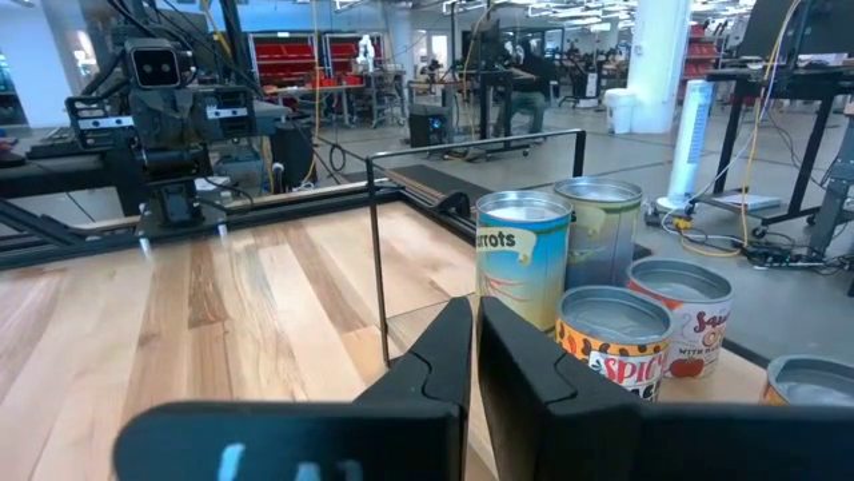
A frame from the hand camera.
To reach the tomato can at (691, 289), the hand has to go right.
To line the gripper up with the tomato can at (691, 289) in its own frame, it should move 15.7 centimeters to the right and 6.9 centimeters down.
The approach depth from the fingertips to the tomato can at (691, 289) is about 15.4 centimeters.
